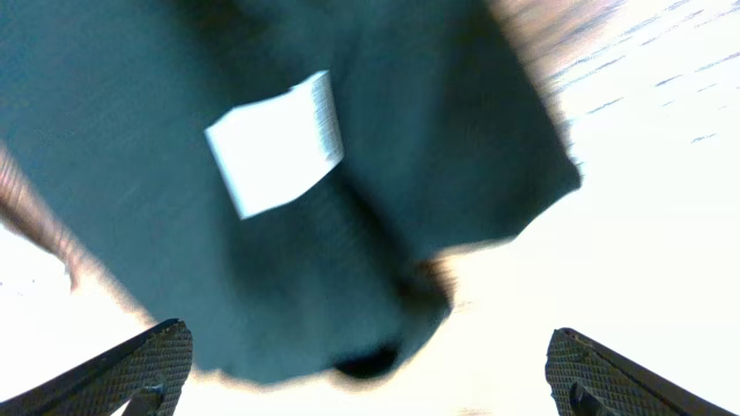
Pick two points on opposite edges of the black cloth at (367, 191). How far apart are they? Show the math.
Actual size ≈ 21.8 cm
Opposite edges: (39, 191), (569, 191)
Size in the image = 569 − 39 = 530 px
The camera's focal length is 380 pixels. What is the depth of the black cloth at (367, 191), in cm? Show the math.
Depth = focal length × actual size ÷ size in the image = 380 × 21.8 ÷ 530 = 15.6 cm
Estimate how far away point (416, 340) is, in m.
0.174
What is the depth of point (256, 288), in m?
0.164
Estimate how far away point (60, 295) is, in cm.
31.0
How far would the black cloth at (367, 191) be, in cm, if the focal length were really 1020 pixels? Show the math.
Depth = focal length × actual size ÷ size in the image = 1020 × 21.8 ÷ 530 = 42.0 cm
